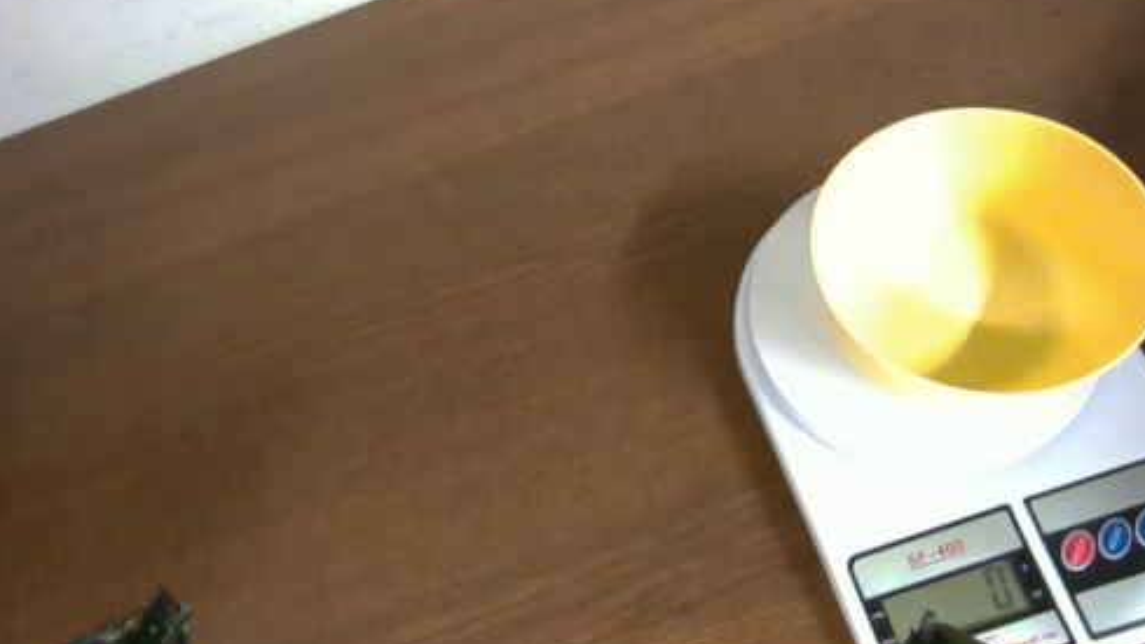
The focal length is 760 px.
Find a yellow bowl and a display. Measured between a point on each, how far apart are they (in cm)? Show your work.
Yellow bowl: at (989, 237), depth ≈ 31.7 cm
Display: at (979, 595), depth ≈ 29.2 cm
Difference across the image ≈ 14.5 cm
Depth difference = 31.7 - 29.2 = 2.5 cm
Distance = √(difference across the image² + depth difference²) = √(14.5² + 2.5²) = 14.7 cm
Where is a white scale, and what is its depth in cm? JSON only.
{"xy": [1052, 525], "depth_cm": 29.4}
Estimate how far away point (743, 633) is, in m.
0.319
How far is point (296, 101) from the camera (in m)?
0.476
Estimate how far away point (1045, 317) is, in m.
0.299
